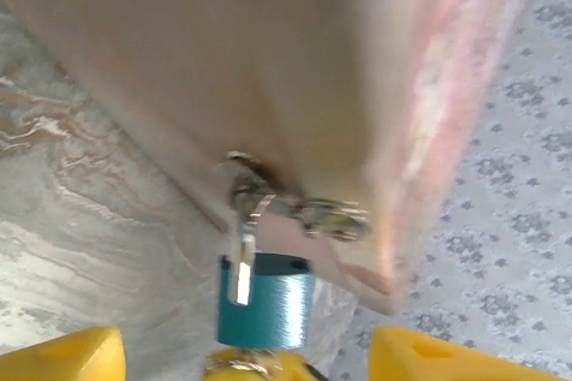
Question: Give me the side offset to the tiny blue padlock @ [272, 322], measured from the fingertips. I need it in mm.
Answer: right 7 mm

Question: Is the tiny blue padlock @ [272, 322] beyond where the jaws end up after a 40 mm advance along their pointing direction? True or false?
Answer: false

